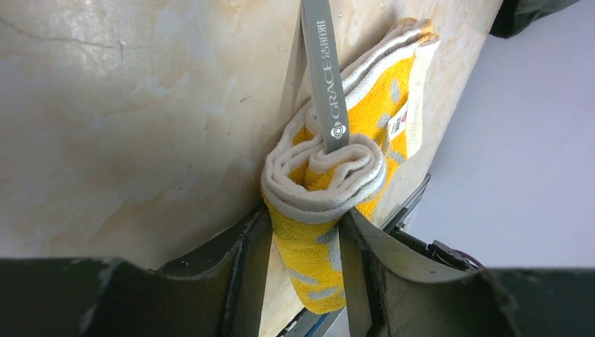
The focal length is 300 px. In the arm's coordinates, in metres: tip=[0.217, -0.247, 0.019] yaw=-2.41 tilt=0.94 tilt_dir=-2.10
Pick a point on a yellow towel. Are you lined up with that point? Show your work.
Yellow towel: pixel (316, 184)
Where the gripper would land if it went straight down: (278, 194)
Gap right in the picture: about -0.005 m (measured parallel to the ground, though from here the point appears right of the landing spot)
Gap up in the picture: about 0.023 m
Picture right, in the arm's axes = (cos(yaw), sin(yaw)) = (cos(-2.41), sin(-2.41)) = (-0.744, -0.668)
Picture up, in the arm's axes = (-sin(yaw), cos(yaw)) = (0.668, -0.744)
Move = gap right * picture right + gap up * picture up = -0.005 * (-0.744, -0.668) + 0.023 * (0.668, -0.744) = (0.019, -0.014) m
New position = tip + move = (0.217, -0.247) + (0.019, -0.014) = (0.236, -0.261) m
Distance to move = sqrt(0.019^2 + (-0.014)^2) = 0.024 m
Lined up (within 0.02 m)? 0.024 >= 0.02, so no
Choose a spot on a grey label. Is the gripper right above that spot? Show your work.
Grey label: pixel (325, 83)
Where the gripper would land if it went straight down: (278, 194)
Gap right in the picture: about 0.012 m
Gap up in the picture: about 0.059 m
Picture right, in the arm's axes = (cos(yaw), sin(yaw)) = (cos(-2.41), sin(-2.41)) = (-0.744, -0.668)
Picture up, in the arm's axes = (-sin(yaw), cos(yaw)) = (0.668, -0.744)
Move = gap right * picture right + gap up * picture up = 0.012 * (-0.744, -0.668) + 0.059 * (0.668, -0.744) = (0.030, -0.052) m
New position = tip + move = (0.217, -0.247) + (0.030, -0.052) = (0.247, -0.299) m
Distance to move = sqrt(0.030^2 + (-0.052)^2) = 0.060 m
Lined up (within 0.02 m)? 0.060 >= 0.02, so no
